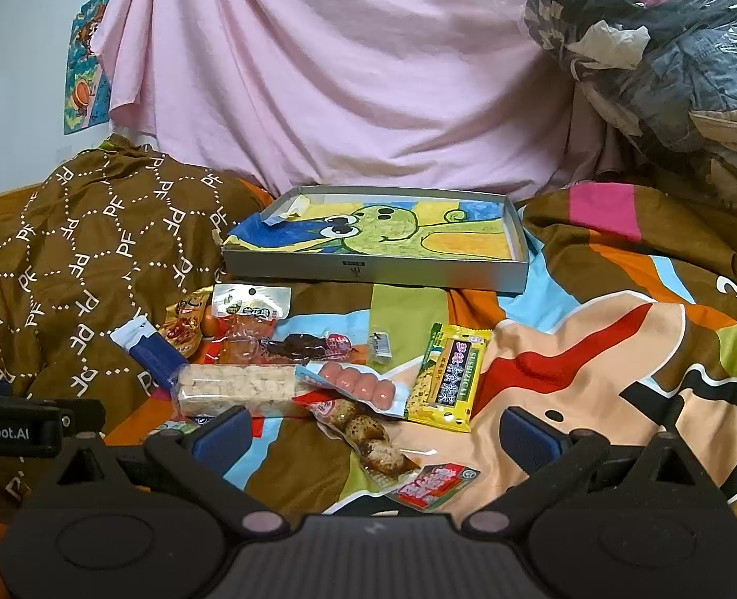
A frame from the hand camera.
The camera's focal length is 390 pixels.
How far do you reckon the point near <449, 379> is from the grey tray near <373, 272>?

146 mm

How much deeper does the grey tray near <373, 272> sit in the image than the dark meat stick near <301, 348>?

68 mm

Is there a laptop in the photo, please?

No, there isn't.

Roughly how far is the surface at <289, 375> from the small red packet near <433, 486> in the actual scene?

148 mm

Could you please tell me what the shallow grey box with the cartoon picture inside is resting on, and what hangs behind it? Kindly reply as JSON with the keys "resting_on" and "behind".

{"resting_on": "colourful patterned cloth", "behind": "pink cloth"}

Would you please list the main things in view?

Packaged snacks, a shallow grey box, patterned cloths, a pink cloth, plastic bags, a black gripper

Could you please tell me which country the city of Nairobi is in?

Kenya

